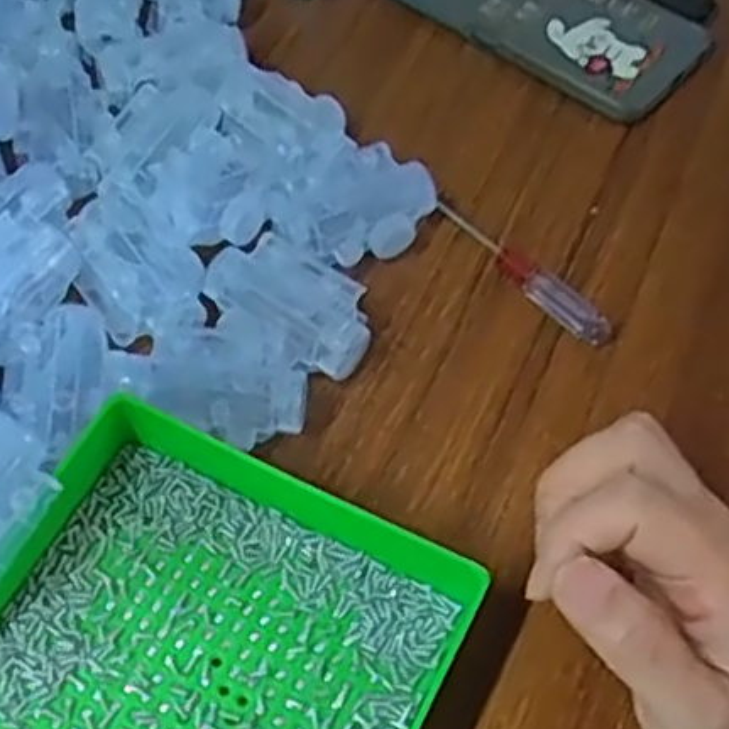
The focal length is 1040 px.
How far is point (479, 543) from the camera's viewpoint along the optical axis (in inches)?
15.32

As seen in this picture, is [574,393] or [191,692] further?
[574,393]

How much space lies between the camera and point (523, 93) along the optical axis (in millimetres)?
526

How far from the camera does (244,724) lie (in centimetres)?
33.2

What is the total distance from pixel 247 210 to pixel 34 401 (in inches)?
4.89

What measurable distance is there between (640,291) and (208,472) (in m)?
0.20

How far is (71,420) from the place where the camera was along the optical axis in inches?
14.82

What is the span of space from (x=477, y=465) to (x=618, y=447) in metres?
0.10

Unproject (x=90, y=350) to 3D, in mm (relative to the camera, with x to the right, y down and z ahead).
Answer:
(-106, -5, 398)

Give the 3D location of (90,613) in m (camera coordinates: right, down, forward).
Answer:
(-0.094, 0.085, 0.348)

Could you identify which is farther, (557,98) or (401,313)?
(557,98)

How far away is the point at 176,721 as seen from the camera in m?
0.33

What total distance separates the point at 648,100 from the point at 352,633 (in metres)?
0.30

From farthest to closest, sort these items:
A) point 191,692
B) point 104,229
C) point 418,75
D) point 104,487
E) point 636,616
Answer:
point 418,75 → point 104,229 → point 104,487 → point 191,692 → point 636,616

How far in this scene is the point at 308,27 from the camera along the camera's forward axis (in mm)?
548

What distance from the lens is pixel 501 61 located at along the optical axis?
533 mm

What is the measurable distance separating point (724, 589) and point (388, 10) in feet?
1.18

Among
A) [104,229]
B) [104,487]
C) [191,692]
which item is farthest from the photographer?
[104,229]

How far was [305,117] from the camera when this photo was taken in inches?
18.41

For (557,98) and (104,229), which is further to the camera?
(557,98)

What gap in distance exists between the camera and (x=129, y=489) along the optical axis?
14.78 inches

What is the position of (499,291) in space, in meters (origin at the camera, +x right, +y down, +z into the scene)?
(0.058, -0.031, 0.452)

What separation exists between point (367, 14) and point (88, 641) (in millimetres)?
356
